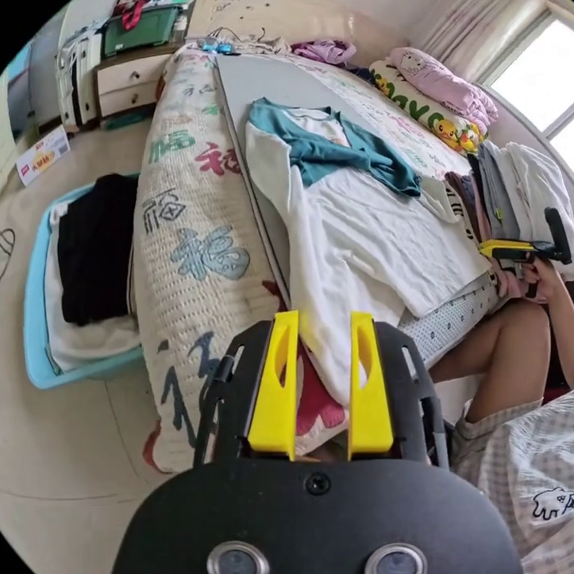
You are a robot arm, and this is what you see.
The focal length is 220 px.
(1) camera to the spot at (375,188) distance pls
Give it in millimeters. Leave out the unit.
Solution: 365
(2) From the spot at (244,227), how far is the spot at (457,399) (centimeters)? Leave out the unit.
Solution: 116.8
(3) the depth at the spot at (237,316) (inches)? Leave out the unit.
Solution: 8.2
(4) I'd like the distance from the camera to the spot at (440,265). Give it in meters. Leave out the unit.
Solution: 0.316
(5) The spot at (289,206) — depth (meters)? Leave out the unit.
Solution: 0.260
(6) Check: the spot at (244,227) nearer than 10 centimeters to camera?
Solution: no
